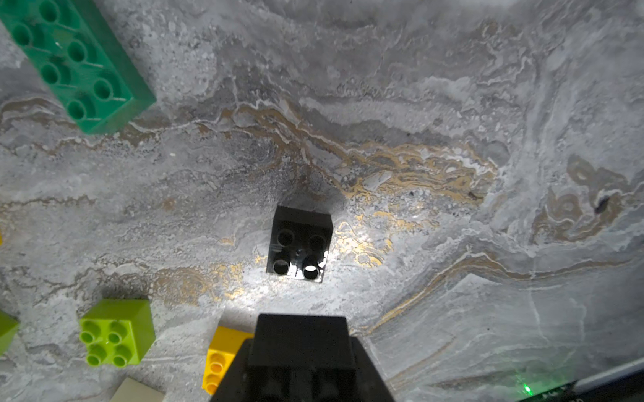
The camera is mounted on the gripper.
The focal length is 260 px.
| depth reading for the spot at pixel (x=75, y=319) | 16.3 cm |
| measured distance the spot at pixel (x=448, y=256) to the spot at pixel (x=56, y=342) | 27.4 cm |
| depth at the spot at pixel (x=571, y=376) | 19.2 cm |
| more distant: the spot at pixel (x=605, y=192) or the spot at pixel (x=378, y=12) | the spot at pixel (x=605, y=192) |
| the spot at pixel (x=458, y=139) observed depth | 14.5 cm |
